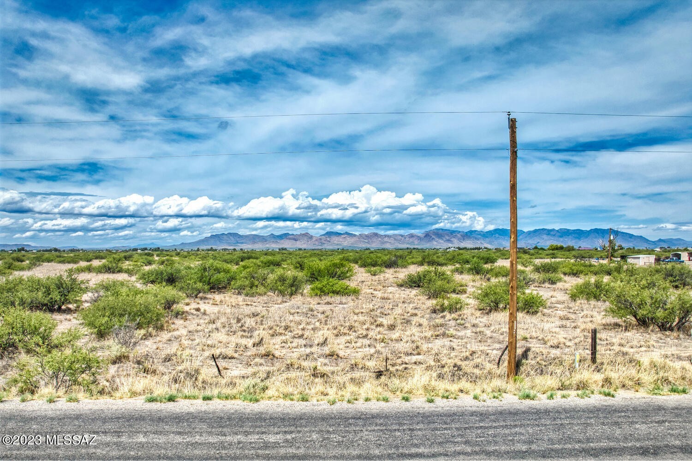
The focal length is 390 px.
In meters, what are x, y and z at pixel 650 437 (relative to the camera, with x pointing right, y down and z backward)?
(5.28, 3.60, -6.71)

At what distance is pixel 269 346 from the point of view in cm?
1407

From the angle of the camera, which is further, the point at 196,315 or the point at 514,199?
the point at 196,315

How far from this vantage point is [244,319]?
60.3ft

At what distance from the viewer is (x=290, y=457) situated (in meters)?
6.10

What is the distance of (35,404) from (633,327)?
835 inches

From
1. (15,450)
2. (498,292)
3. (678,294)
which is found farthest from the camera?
(498,292)

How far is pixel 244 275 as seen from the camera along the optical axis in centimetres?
3095

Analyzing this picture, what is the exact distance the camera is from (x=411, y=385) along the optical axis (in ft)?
30.7

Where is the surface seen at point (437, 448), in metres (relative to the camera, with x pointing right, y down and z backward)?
(1.50, 3.59, -6.38)

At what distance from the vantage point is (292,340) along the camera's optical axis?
15188mm

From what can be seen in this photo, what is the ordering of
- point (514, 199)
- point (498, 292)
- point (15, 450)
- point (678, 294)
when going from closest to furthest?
point (15, 450) → point (514, 199) → point (678, 294) → point (498, 292)

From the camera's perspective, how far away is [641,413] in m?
7.73

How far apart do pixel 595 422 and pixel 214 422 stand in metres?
7.23

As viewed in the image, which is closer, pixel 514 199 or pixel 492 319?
pixel 514 199

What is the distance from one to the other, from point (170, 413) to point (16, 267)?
178 feet

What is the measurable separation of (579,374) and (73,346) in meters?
13.3

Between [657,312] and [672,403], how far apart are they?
395 inches

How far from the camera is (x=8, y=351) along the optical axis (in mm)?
12227

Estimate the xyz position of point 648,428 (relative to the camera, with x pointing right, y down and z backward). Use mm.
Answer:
(5524, 3614, -7051)

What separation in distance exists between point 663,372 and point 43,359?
618 inches

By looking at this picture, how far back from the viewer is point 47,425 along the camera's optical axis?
23.3 feet
